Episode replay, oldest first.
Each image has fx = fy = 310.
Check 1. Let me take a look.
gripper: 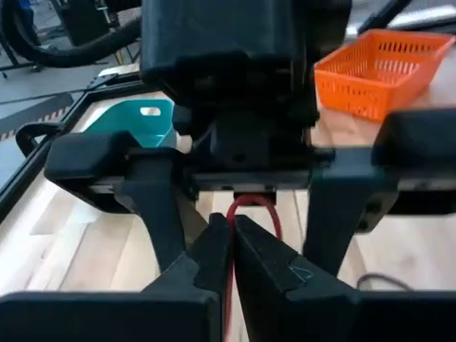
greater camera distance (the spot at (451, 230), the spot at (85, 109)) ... spot at (85, 109)
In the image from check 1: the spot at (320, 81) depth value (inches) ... 16.2
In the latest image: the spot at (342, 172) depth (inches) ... 4.5
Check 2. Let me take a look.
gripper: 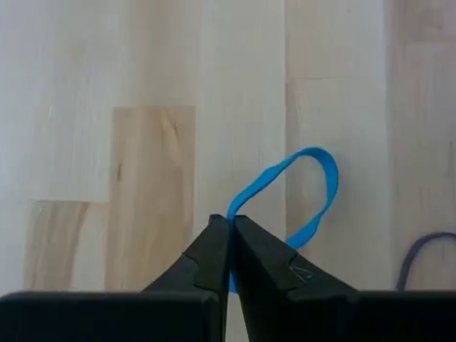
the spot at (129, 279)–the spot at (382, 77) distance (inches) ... 6.1
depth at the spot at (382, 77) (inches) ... 6.0
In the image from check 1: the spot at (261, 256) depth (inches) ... 2.9
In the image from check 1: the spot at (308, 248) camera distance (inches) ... 4.6
